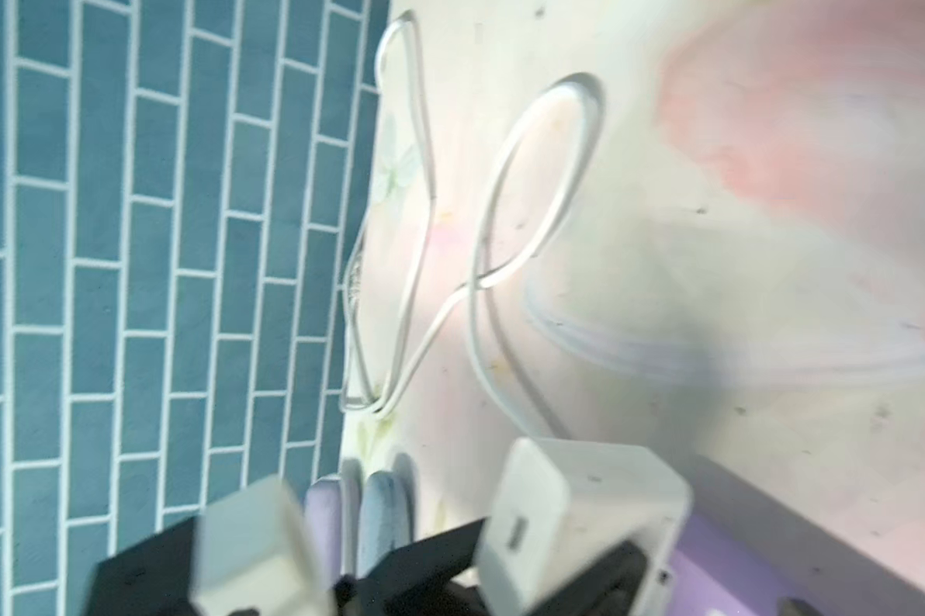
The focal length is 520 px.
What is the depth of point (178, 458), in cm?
58.0
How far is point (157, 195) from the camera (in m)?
0.516
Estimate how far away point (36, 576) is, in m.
0.531
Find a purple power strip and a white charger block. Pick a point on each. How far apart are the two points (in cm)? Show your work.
Purple power strip: pixel (727, 580), depth ≈ 17.7 cm
White charger block: pixel (583, 496), depth ≈ 14.5 cm
Difference in the image plane ≈ 6.4 cm
Depth difference = 17.7 − 14.5 = 3.2 cm
Total distance = √(difference in the image plane² + depth difference²) = √(6.4² + 3.2²) = 7.2 cm
